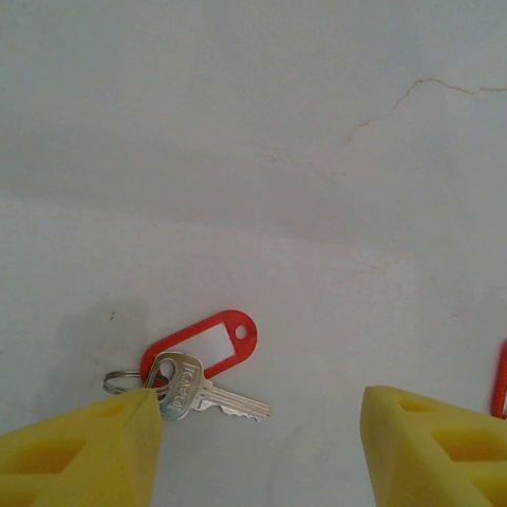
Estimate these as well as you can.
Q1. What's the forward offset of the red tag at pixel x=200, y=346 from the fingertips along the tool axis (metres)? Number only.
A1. 0.063

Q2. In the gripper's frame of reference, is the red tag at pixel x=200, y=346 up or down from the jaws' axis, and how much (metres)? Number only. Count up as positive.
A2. -0.033

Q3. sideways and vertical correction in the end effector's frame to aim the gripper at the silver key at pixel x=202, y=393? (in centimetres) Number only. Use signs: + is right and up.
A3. [-2.2, -4.8]

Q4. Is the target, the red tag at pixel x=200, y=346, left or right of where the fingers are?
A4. left

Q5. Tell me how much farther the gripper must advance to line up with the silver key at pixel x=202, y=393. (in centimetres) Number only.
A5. 5.3

